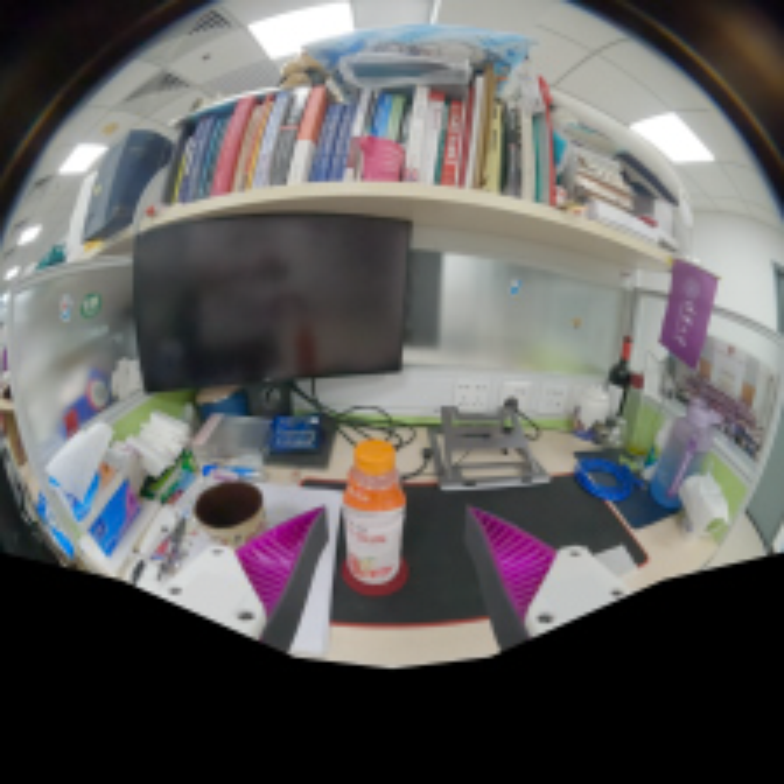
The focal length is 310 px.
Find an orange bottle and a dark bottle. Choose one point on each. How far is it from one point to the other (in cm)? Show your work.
Orange bottle: at (372, 502), depth ~ 27.6 cm
Dark bottle: at (617, 379), depth ~ 65.5 cm
Gap across the image ~ 63.3 cm
Depth gap = 65.5 - 27.6 = 37.9 cm
Distance = sqrt(gap across the image**2 + depth gap**2) = sqrt(63.3**2 + 37.9**2) = 73.8 cm
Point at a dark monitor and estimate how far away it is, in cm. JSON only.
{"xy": [246, 299], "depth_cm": 49.8}
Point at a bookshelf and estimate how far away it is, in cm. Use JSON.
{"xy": [460, 211], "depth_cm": 43.6}
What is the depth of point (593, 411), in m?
0.633
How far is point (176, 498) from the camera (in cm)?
40.3
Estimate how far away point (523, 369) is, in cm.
74.2
